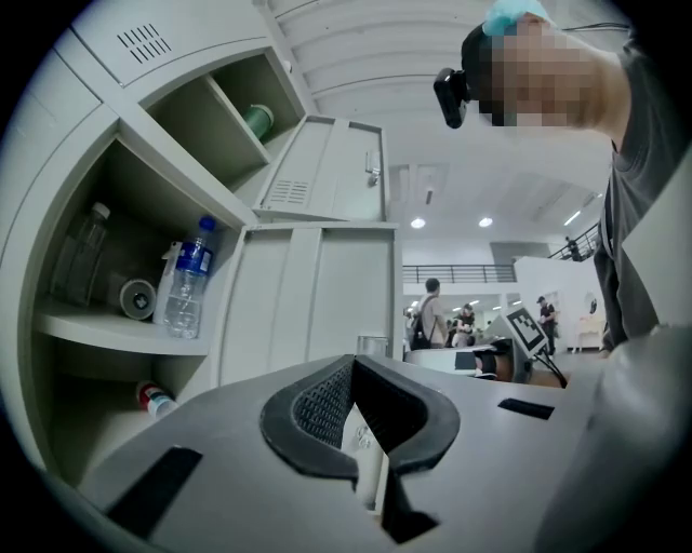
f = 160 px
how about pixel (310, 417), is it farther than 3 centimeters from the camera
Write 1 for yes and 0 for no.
1
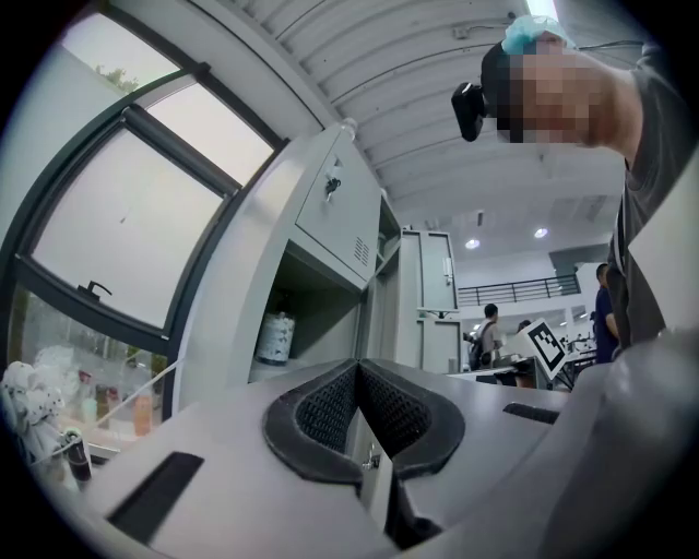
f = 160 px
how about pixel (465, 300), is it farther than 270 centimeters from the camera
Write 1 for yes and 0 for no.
1
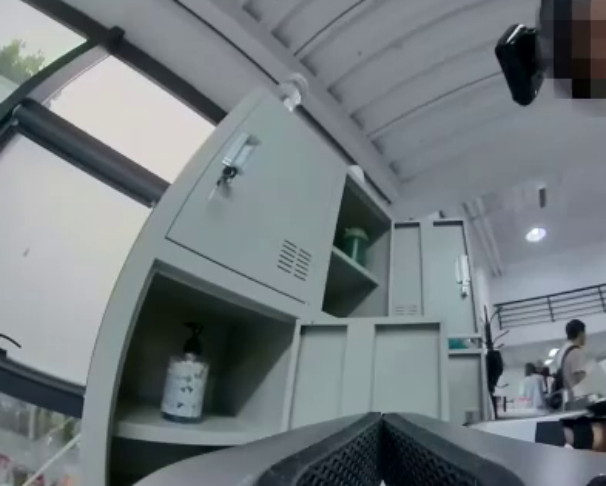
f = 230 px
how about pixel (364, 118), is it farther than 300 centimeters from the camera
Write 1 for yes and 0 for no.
0
